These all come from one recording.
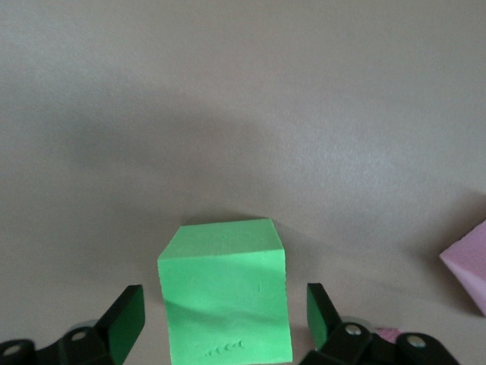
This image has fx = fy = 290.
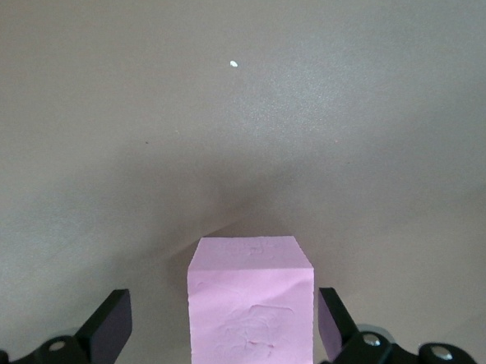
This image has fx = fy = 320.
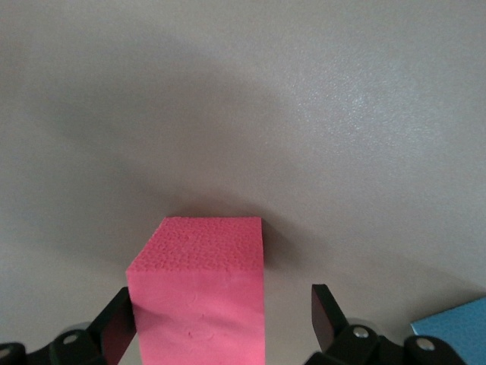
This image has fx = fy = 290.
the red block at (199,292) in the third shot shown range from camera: 12.6 cm
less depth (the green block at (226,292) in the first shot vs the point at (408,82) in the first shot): The green block at (226,292) in the first shot
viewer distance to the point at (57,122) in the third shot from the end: 18.7 cm
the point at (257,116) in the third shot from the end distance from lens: 18.9 cm
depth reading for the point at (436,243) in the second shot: 21.8 cm
